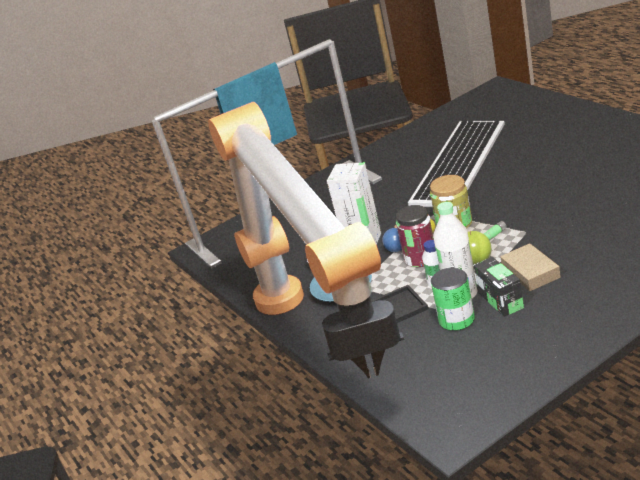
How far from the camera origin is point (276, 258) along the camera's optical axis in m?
1.98

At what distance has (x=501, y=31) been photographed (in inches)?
162.58

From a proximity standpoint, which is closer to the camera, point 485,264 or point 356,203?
point 485,264

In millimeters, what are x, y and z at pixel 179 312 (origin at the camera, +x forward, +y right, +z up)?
(3727, -579, -299)

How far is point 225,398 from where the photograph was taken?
3.20m

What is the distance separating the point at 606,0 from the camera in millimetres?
5415

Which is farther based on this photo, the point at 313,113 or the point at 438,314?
the point at 313,113

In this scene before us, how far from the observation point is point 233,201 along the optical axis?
4440mm

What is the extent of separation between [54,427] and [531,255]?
6.763 feet

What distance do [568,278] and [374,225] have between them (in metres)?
0.49

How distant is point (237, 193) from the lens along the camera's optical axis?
1.84 meters

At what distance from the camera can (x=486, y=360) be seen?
5.695ft

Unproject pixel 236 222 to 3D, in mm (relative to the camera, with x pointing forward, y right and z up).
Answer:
(2420, -223, 47)

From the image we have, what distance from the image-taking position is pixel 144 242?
4.30m

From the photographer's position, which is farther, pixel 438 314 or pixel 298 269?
pixel 298 269

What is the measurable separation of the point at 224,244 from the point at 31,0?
3400 millimetres

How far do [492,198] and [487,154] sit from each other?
0.741 feet

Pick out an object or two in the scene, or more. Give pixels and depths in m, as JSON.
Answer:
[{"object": "box", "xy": [498, 286], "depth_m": 1.798}, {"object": "keyboard", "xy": [460, 156], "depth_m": 2.404}]
